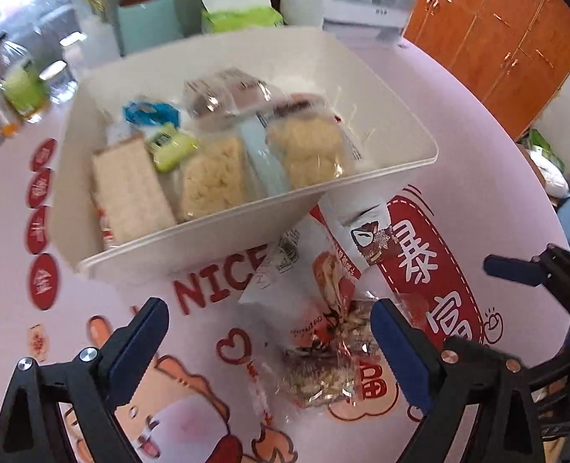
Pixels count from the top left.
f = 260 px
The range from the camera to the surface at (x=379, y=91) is 22.6 cm.
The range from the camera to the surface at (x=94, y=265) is 12.3 cm.
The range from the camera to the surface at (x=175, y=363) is 17.6 cm.
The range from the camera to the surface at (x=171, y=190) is 21.8 cm.
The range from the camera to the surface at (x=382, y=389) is 18.6 cm.
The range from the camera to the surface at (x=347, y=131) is 29.0 cm.
